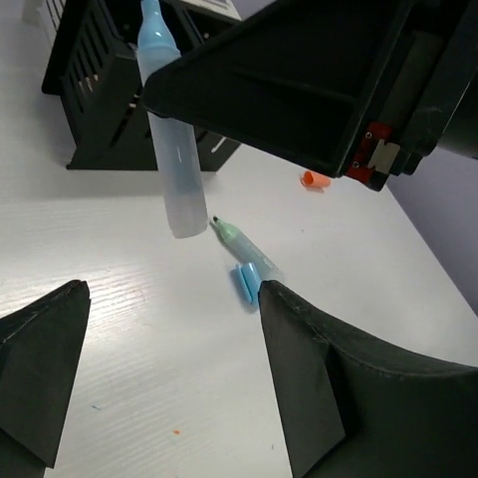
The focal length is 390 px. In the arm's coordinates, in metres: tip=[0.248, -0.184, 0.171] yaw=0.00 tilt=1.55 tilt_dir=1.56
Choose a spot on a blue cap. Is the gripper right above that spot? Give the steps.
Blue cap: pixel (155, 34)
Going straight down, the gripper lands at: (65, 398)
Error right in the image: about -0.034 m (measured in the arm's xy plane; from this camera angle, the point appears right of the landing spot)
Error up in the image: about 0.078 m
Image right, in the arm's axes = (cos(yaw), sin(yaw)) = (cos(0.00), sin(0.00)) = (1.000, 0.000)
Image up, in the arm's axes = (-sin(yaw), cos(yaw)) = (0.000, 1.000)
Move = error right * image right + error up * image up = -0.034 * (1.000, 0.000) + 0.078 * (0.000, 1.000) = (-0.034, 0.078) m
Goal = tip + move = (0.248, -0.184) + (-0.034, 0.078) = (0.214, -0.106) m
Length of the move = sqrt((-0.034)^2 + 0.078^2) = 0.085 m
Lined up (within 0.02 m)? 0.085 >= 0.02, so no
